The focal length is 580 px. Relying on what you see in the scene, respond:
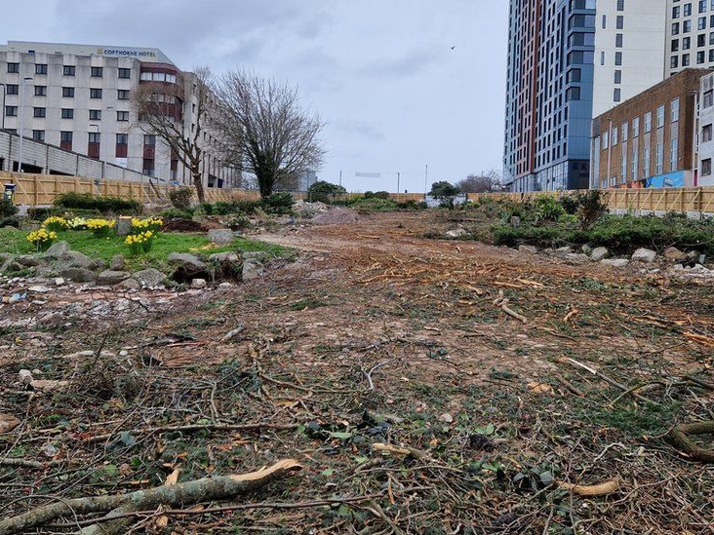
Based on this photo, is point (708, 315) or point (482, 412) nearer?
point (482, 412)

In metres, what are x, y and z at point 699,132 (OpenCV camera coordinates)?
(28.17, -11.14, 46.95)

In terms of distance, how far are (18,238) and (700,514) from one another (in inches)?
546

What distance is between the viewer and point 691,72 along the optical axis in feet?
158

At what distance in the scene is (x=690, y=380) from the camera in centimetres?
393

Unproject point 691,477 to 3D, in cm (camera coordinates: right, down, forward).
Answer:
(163, 103, 280)

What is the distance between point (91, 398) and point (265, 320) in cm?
262

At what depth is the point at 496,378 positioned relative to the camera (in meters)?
4.18

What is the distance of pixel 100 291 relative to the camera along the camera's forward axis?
8756 millimetres

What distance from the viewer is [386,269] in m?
9.72

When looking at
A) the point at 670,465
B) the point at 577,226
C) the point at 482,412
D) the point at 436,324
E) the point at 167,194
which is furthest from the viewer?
the point at 167,194

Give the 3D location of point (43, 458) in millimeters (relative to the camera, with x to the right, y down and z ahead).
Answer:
(-1556, 951, 2962)

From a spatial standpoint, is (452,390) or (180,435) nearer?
(180,435)

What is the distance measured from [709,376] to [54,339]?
572cm

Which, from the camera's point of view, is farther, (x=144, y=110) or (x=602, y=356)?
(x=144, y=110)

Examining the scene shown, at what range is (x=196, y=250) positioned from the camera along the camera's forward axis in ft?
37.3

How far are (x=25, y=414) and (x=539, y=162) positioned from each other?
80690 millimetres

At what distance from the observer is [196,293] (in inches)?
339

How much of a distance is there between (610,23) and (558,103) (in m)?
10.2

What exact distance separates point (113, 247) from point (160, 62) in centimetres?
6075

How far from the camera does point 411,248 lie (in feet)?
45.9

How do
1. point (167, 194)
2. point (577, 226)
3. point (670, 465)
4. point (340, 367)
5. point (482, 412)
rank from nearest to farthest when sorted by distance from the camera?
1. point (670, 465)
2. point (482, 412)
3. point (340, 367)
4. point (577, 226)
5. point (167, 194)

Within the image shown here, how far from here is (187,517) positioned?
242 cm
